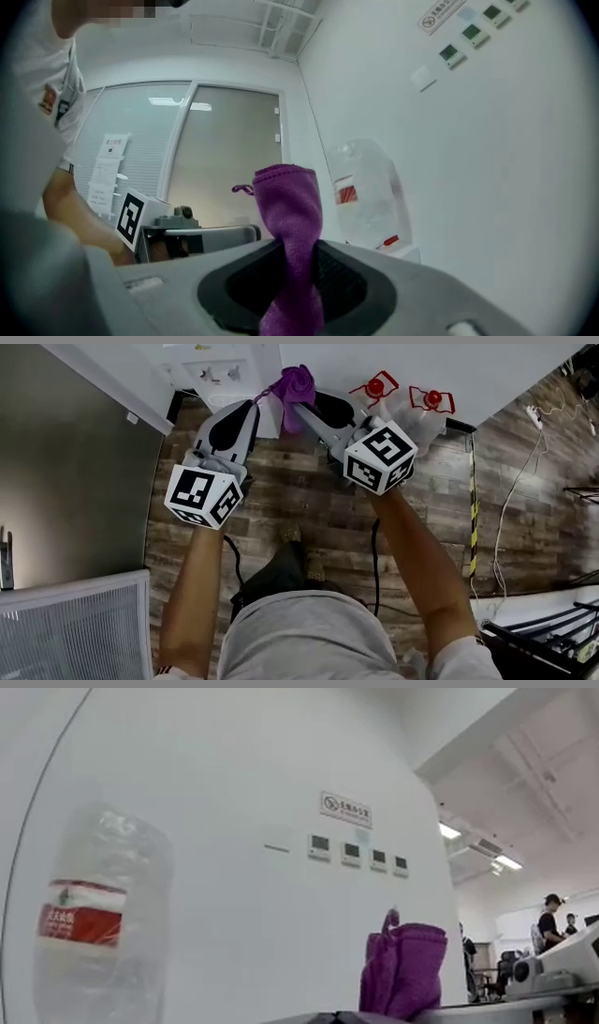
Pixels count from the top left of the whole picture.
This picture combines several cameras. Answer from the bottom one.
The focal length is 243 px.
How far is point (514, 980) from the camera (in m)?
0.18
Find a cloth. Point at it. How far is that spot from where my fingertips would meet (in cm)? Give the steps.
Where the fingertips would meet: at (350, 1001), depth ≈ 11.0 cm
Cloth: at (403, 969), depth ≈ 13.5 cm
Forward = object depth - fingertip depth = 13.5 - 11.0 = 2.5 cm
Right of the fingertips ≈ 3.2 cm
Down from the fingertips ≈ -0.7 cm
Distance = √(forward² + right² + down²) = √(2.5² + 3.2² + (-0.7)²) = 4.1 cm
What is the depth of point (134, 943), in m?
0.34
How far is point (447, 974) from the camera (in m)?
1.04
